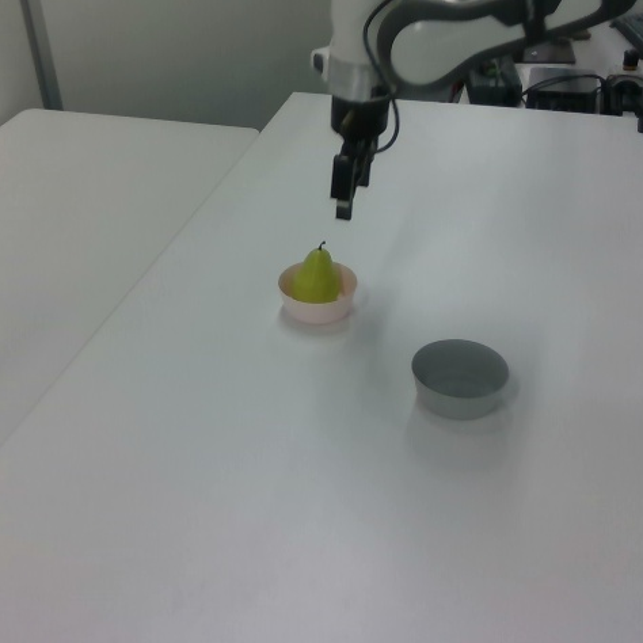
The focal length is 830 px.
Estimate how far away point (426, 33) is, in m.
0.858
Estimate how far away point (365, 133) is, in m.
1.055
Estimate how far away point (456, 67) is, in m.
0.874
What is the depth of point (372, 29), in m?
0.961
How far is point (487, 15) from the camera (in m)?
0.839
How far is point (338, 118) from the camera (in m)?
1.057
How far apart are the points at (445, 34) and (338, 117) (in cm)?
22.2
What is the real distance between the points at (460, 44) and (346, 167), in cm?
23.8
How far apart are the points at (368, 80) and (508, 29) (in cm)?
19.9
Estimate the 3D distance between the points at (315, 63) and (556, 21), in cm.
33.9
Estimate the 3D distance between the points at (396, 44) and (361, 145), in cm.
21.6
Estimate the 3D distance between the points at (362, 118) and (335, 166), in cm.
6.7
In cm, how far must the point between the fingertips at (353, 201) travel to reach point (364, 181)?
4.4
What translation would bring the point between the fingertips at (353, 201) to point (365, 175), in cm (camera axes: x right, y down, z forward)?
2.0, -3.9, 1.8
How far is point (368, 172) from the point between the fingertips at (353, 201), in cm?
5.0
